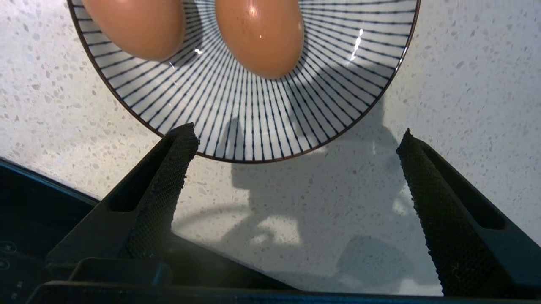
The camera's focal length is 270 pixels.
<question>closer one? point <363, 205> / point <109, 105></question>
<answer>point <109, 105></answer>
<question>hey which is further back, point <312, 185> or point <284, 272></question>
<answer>point <284, 272></answer>
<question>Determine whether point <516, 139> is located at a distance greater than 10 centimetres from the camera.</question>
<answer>yes</answer>
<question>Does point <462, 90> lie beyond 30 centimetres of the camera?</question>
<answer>no</answer>
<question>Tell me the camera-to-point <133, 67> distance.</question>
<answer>about 16.4 centimetres</answer>
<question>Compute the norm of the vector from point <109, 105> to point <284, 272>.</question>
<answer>about 20.5 centimetres</answer>
